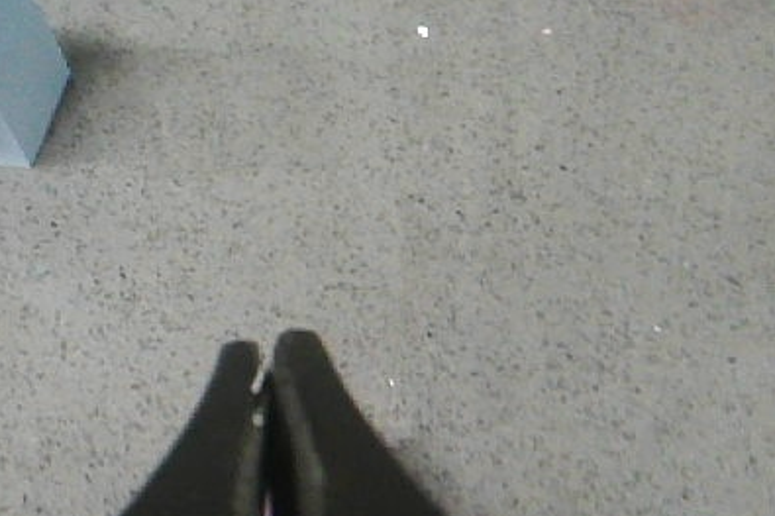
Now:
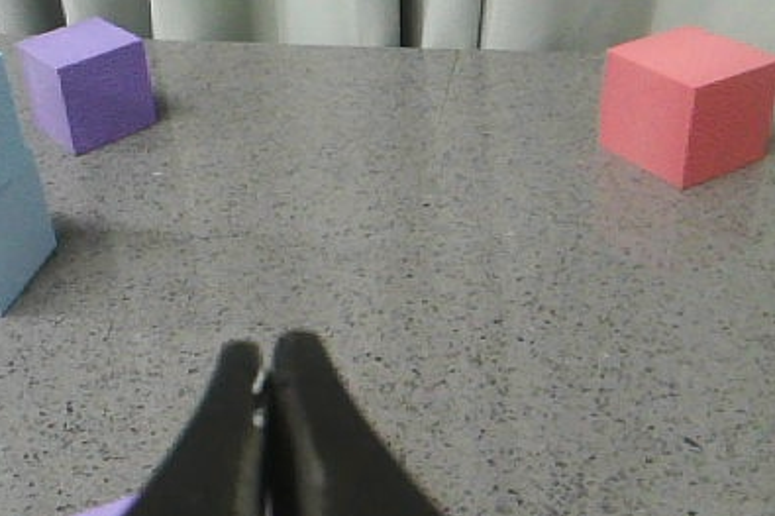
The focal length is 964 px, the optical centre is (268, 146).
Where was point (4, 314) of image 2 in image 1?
[34, 165]
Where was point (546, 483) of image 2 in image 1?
[593, 335]
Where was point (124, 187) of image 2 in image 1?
out of view
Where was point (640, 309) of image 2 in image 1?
[684, 123]
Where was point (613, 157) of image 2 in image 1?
out of view
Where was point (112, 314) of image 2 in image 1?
[145, 160]
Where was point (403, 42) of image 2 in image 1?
out of view
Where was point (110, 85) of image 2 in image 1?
out of view
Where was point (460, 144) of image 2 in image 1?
out of view
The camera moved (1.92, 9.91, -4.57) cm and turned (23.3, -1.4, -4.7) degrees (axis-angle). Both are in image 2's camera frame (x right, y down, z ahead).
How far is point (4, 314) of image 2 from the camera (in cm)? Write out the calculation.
Match in image 1: (34, 165)
Lens distortion: small
Without the rotation = (34, 165) rotated by (-23.3, 1.4, 4.7) degrees = (21, 561)
Shift in y = 561 - 314 = 247 px
Pixels from centre = 561 - 146 = 415 px
Depth = (focal length * move down - pixels from centre * move ahead) / shift = (964 * 9.91 - 415 * (-4.57)) / 247 = (9553.24 - (-1896.55)) / 247 = 11449.79 / 247 = 46.4 cm
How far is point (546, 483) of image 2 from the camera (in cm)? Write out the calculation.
Match in image 1: (593, 335)
Lens distortion: small
Without the rotation = (593, 335) rotated by (-23.3, 1.4, 4.7) degrees = (649, 846)
Shift in y = 846 - 483 = 363 px
Pixels from centre = 846 - 146 = 700 px
Depth = (focal length * move down - pixels from centre * move ahead) / shift = (964 * 9.91 - 700 * (-4.57)) / 363 = (9553.24 - (-3199)) / 363 = 12752.24 / 363 = 35.1 cm
